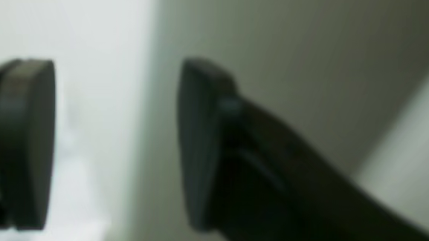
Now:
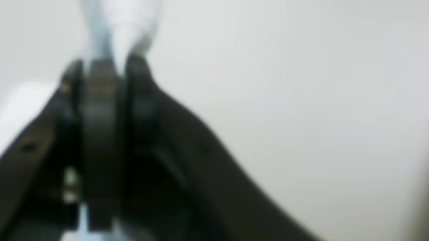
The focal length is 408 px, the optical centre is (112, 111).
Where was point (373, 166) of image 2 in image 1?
[114, 121]
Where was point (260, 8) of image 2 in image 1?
[22, 18]
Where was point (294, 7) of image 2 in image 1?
[46, 12]
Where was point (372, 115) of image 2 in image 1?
[109, 83]
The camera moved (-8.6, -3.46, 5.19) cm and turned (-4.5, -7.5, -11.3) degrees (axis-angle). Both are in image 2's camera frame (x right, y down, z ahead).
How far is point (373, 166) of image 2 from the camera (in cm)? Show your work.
Match in image 1: (114, 121)
Lens distortion: small
Corrected for the turn = (114, 121) rotated by (4.5, 7.5, 11.3) degrees = (169, 95)
Disparity in x = 169 - 373 = -204 px
Pixels from centre = 169 - 112 = 57 px
Depth = (focal length * move right - pixels from centre * move ahead) / disparity = (408 * (-8.6) - 57 * 5.19) / (-204) = (-3508.8 - 295.83) / (-204) = -3804.63 / (-204) = 18.7 cm
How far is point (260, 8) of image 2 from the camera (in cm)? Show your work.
Match in image 1: (22, 18)
Lens distortion: small
Corrected for the turn = (22, 18) rotated by (4.5, 7.5, 11.3) degrees = (98, -25)
Disparity in x = 98 - 260 = -162 px
Pixels from centre = 98 - 112 = -14 px
Depth = (focal length * move right - pixels from centre * move ahead) / disparity = (408 * (-8.6) - (-14) * 5.19) / (-162) = (-3508.8 - (-72.66)) / (-162) = -3436.14 / (-162) = 21.2 cm
